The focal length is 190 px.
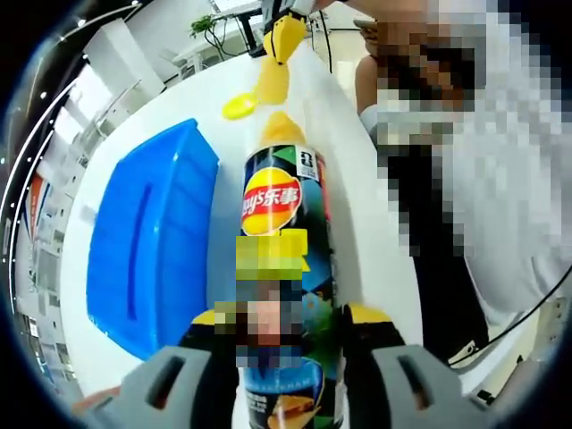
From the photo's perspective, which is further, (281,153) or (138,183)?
(138,183)

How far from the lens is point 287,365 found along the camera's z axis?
7.2 cm

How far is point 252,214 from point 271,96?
0.440 feet

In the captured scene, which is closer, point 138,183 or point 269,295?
point 269,295

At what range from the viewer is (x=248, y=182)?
0.125 meters

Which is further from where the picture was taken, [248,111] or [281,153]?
[248,111]

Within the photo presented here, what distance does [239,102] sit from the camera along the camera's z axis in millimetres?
267

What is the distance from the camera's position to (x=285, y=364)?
72 mm

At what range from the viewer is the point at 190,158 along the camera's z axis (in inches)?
6.25

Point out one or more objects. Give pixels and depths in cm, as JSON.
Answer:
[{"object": "chip container", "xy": [279, 259], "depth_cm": 9.6}, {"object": "blue box", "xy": [147, 241], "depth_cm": 20.0}]

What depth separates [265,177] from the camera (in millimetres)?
116

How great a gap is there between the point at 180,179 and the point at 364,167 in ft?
0.588

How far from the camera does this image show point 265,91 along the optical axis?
0.522 feet

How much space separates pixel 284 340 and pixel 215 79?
0.551 meters

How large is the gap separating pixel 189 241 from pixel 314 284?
0.117 metres

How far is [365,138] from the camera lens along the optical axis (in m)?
0.198

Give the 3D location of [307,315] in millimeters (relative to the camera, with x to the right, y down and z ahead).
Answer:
(8, 49, 85)

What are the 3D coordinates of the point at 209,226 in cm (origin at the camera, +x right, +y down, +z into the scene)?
(-8.8, 0.9, 19.0)
